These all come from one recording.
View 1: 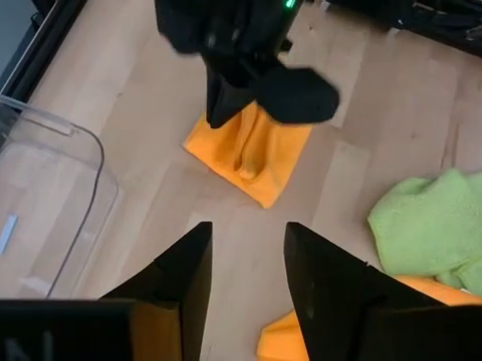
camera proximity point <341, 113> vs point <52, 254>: Point <52, 254>
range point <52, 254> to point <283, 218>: 26.9 cm
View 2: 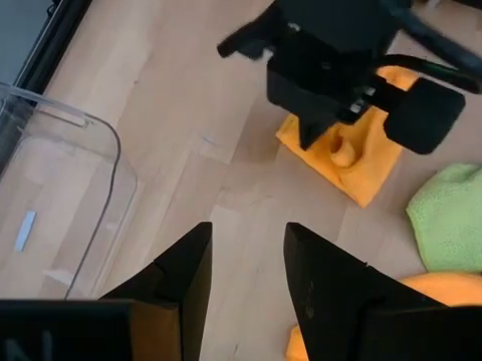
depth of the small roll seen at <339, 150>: 34.9 cm
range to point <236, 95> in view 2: 39.5 cm
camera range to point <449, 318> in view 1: 4.1 cm
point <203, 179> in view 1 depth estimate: 39.5 cm
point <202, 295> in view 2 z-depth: 8.2 cm
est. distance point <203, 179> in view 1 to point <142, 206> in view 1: 8.0 cm
